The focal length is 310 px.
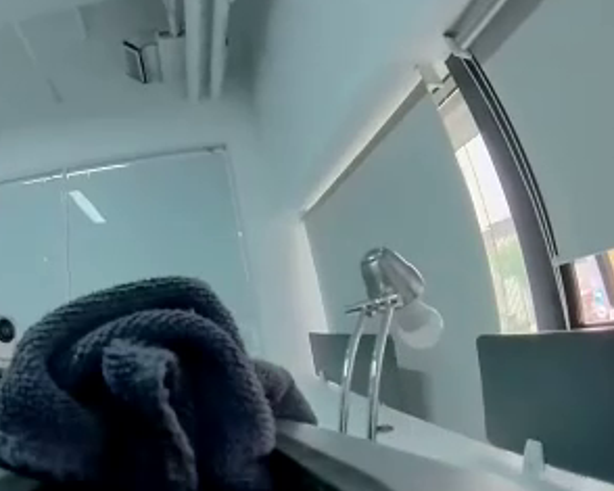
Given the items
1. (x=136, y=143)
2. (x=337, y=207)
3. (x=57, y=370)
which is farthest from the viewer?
(x=136, y=143)

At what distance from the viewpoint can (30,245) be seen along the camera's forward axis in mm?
1606

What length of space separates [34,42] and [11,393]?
324.1 cm

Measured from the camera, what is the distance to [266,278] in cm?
208.0

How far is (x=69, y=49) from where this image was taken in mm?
1909

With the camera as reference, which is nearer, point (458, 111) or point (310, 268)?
point (458, 111)

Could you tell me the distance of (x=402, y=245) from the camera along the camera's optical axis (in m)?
1.227

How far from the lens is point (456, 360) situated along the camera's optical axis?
0.984m

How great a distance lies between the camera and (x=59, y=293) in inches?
63.34

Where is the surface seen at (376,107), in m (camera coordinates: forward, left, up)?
(1.157, -0.271, 0.498)

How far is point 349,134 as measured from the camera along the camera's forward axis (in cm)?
129.8

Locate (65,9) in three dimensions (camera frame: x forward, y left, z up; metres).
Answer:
(1.634, 1.669, 1.907)

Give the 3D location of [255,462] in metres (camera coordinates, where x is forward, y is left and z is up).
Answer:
(0.070, 0.010, -0.056)

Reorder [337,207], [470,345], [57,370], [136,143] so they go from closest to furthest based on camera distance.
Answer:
[57,370]
[470,345]
[337,207]
[136,143]

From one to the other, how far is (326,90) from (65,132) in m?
1.972

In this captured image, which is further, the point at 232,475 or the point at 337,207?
the point at 337,207

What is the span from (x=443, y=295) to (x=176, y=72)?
2.412 m

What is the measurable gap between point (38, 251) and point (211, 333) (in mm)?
2346

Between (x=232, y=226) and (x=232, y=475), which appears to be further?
(x=232, y=226)

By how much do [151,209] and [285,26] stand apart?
1404mm

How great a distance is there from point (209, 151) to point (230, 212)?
1.627ft

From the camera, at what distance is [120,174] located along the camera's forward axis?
1933 millimetres

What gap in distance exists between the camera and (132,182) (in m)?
1.948
